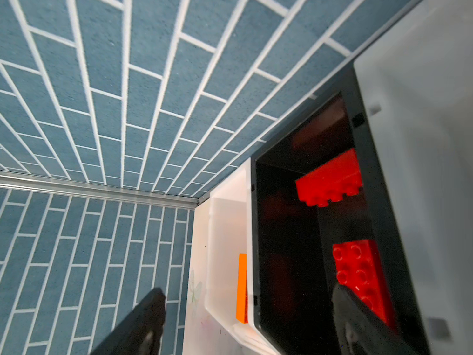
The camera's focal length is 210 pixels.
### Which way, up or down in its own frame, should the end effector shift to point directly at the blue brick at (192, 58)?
up

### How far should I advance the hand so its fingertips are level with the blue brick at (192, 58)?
18.6 centimeters

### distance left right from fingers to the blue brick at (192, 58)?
5.5 centimeters to the left

